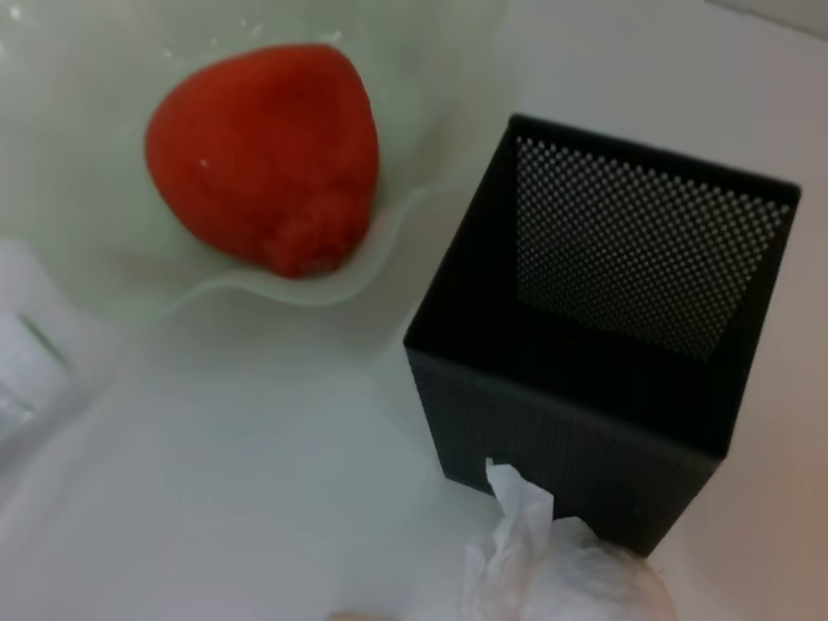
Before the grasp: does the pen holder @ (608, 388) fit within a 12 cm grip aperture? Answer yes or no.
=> yes
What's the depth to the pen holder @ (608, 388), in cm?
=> 27.1
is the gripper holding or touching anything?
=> can't tell, no gripper clearly visible
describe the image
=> A close, slightly blurry view of a white surface with an empty black mesh holder, a red object in a pale green wavy-edged dish, crumpled white tissue at the bottom and a blurry white object at the left edge.
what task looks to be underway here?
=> unclear, maybe tidying a tabletop
